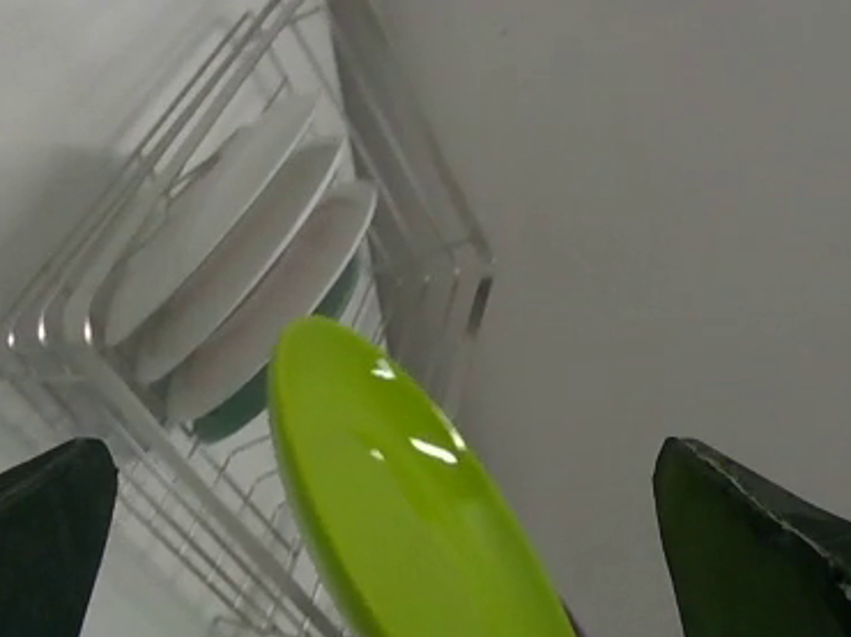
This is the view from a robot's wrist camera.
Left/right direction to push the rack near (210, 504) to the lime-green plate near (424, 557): right.
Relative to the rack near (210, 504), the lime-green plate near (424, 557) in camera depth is closer.
